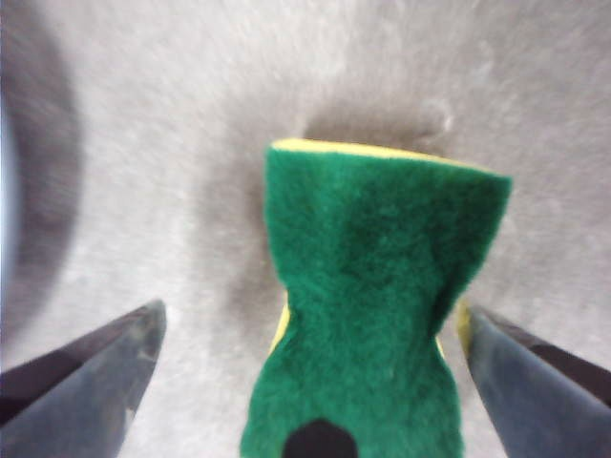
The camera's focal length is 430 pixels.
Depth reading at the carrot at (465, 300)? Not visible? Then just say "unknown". unknown
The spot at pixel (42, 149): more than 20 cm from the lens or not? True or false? false
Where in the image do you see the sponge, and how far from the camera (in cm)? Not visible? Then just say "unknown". (377, 287), 12.0 cm
